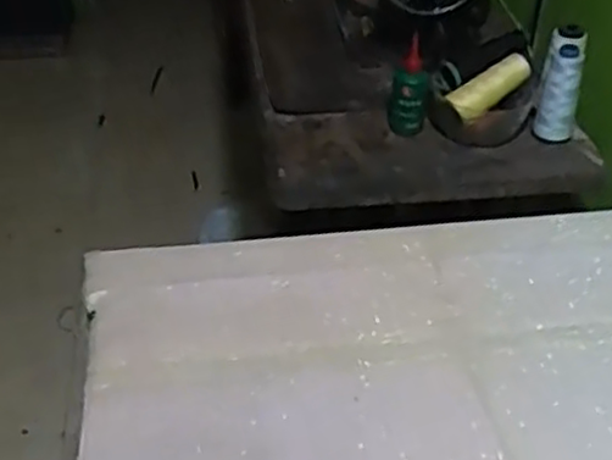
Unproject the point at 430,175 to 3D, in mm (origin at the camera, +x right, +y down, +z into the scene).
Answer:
(139, -61, 911)

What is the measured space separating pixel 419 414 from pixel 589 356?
6.32 inches

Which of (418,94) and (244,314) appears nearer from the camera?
(244,314)

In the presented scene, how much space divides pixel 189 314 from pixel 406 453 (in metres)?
0.23

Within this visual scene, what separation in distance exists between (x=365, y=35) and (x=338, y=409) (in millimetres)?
615

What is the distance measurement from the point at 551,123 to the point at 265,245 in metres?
0.38

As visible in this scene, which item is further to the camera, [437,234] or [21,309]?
[21,309]

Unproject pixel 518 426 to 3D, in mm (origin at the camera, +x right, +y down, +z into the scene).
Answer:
(168, 155, 650)

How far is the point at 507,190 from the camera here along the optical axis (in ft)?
2.96

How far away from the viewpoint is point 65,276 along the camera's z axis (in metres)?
1.82

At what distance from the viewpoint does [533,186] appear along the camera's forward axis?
0.90 meters

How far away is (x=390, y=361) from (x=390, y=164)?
0.949 feet

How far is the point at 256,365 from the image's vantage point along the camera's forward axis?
700 millimetres

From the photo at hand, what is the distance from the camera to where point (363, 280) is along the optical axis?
764 millimetres

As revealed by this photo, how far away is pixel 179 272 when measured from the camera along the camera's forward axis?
77.8 centimetres

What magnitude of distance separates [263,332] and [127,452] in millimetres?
162

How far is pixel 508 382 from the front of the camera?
2.226 ft

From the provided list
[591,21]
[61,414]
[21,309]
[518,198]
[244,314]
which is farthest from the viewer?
[21,309]

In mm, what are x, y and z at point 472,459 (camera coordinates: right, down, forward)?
(127, 174, 625)

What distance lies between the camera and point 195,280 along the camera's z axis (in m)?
0.77

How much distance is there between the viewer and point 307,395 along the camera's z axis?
67.0cm

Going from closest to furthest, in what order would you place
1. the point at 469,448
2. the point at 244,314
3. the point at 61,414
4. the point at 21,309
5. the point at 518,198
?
the point at 469,448 → the point at 244,314 → the point at 518,198 → the point at 61,414 → the point at 21,309

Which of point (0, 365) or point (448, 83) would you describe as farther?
point (0, 365)
